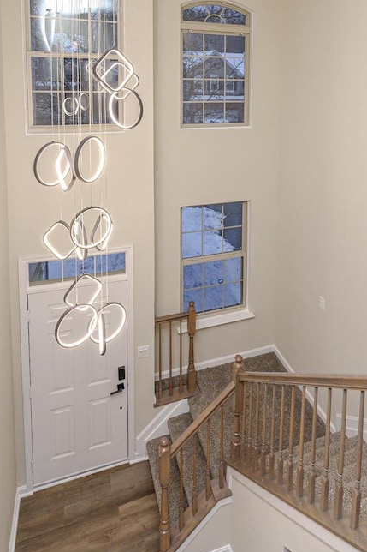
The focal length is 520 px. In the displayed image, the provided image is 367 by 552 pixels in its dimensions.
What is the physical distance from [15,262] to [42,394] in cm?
141

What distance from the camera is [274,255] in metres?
6.70

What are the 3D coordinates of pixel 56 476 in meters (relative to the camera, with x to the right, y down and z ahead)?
(-1.36, 2.15, 5.61)

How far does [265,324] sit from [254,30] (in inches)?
139

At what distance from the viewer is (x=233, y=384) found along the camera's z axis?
4.43 m

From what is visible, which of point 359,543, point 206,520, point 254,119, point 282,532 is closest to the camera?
point 359,543

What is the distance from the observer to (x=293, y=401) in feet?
11.7

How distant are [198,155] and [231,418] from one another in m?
2.95

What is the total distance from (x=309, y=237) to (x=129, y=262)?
2.03 metres

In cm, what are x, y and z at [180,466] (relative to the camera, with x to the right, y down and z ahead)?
(-4, 187, 516)

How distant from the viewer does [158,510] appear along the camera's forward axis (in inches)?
206

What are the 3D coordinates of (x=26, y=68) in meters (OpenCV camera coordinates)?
(-1.44, -1.91, 4.78)

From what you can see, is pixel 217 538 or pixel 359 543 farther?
pixel 217 538

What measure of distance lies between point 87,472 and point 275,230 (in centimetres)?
362

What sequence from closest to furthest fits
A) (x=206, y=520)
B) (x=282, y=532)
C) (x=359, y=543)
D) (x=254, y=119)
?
(x=359, y=543) → (x=282, y=532) → (x=206, y=520) → (x=254, y=119)

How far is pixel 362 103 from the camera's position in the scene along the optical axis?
15.9ft

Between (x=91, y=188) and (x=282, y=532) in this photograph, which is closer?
(x=282, y=532)

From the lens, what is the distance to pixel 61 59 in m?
4.88

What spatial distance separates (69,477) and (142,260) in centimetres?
250

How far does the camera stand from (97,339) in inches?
114

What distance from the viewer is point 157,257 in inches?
236

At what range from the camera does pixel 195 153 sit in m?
5.94

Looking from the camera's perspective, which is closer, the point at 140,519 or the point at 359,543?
the point at 359,543
